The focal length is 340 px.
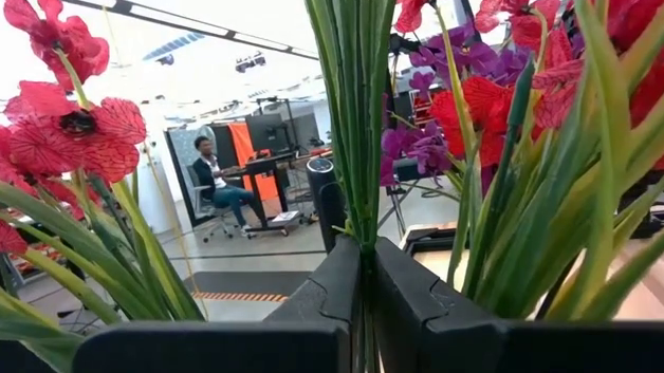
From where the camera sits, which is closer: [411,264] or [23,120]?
[411,264]

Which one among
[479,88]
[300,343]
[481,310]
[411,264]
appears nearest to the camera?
[300,343]

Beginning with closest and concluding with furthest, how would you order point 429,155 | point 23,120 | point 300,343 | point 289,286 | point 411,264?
point 300,343, point 411,264, point 23,120, point 429,155, point 289,286

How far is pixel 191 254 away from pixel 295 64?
280.4cm

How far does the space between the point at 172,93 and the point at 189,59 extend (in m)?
0.51

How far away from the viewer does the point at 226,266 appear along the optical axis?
3523 mm

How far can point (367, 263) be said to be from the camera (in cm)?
9.0

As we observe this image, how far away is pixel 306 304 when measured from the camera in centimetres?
6.3

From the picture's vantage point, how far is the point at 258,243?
13.352ft

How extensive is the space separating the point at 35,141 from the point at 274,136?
4.18 meters

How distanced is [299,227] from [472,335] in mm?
4325

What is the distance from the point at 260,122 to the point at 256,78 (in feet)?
2.98

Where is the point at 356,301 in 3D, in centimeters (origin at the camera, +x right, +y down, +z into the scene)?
(0.5, 2.4, 7.1)

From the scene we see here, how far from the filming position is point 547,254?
0.10 meters

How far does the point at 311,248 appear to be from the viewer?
347.3 centimetres

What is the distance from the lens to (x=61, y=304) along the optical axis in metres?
3.05

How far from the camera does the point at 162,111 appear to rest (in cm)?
467.2

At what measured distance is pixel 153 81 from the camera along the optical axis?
461.1 centimetres

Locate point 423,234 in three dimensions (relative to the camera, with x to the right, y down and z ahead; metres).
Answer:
(0.198, 0.103, 0.738)

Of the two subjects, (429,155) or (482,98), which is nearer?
(482,98)

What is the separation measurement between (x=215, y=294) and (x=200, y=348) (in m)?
3.16

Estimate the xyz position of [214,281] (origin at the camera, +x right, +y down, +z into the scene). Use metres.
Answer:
(-1.106, 0.893, 3.200)

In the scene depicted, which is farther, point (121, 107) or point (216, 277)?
point (216, 277)
